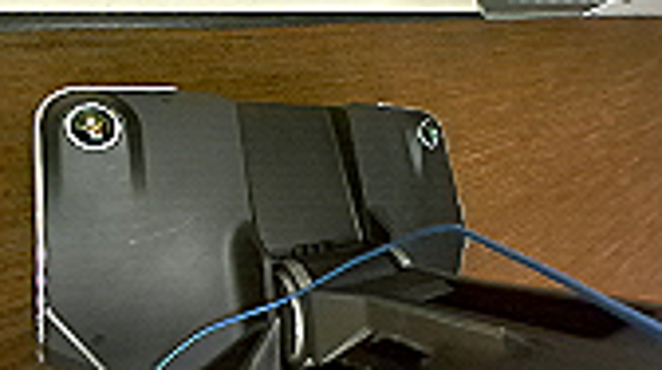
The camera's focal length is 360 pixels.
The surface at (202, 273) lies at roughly 0.434 m from the camera.
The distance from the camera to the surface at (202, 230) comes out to 0.447 m.
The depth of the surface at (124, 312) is 0.395 m.
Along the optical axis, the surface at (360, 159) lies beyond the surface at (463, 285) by 0.245 m.
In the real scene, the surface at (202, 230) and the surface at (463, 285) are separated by 0.308 m, point to point.
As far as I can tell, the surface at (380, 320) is 0.320 m from the camera.
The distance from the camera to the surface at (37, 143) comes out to 0.384 m.
